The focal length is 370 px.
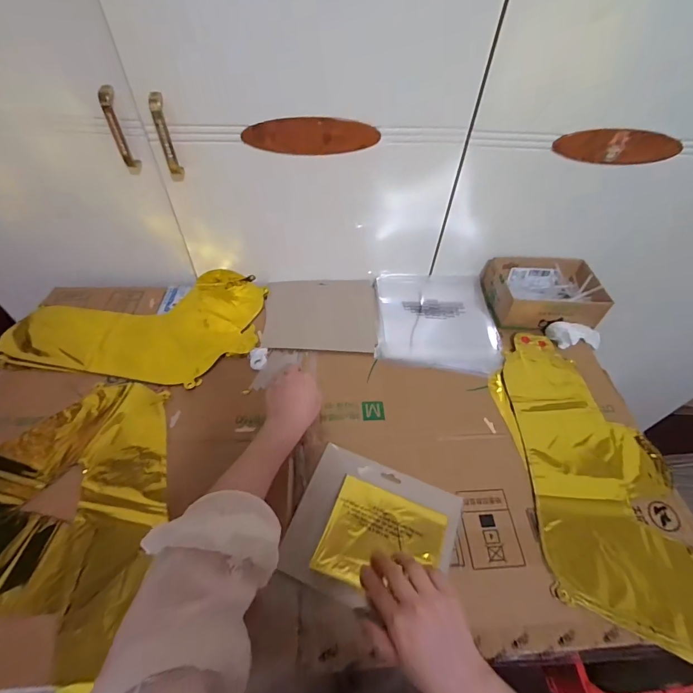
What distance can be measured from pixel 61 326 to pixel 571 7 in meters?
0.89

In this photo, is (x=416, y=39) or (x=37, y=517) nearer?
(x=37, y=517)

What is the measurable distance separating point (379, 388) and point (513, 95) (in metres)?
0.48

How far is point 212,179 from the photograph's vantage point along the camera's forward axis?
24.14 inches

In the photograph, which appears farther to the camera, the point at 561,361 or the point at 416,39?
the point at 561,361

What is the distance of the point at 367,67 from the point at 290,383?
513 millimetres

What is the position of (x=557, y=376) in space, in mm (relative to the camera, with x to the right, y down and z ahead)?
(359, 51, 637)

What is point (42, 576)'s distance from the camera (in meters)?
0.42

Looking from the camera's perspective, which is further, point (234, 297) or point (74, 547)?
point (234, 297)

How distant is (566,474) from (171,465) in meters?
0.54

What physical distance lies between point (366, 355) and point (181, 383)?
299mm

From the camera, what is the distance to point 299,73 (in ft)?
1.97

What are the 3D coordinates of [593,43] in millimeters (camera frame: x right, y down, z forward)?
(330, -403, 499)

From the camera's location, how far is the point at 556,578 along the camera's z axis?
450 mm

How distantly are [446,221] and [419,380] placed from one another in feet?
0.97

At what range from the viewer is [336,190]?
673mm

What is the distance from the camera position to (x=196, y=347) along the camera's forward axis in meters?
0.63

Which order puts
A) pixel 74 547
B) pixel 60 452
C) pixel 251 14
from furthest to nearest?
pixel 251 14 > pixel 60 452 > pixel 74 547

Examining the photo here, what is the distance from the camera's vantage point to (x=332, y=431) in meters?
0.55

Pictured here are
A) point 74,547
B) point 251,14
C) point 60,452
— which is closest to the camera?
point 74,547

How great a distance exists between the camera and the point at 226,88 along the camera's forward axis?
0.58 metres

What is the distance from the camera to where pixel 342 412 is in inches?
22.41

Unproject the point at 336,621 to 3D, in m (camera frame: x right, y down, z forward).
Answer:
(-0.011, 0.305, 0.416)
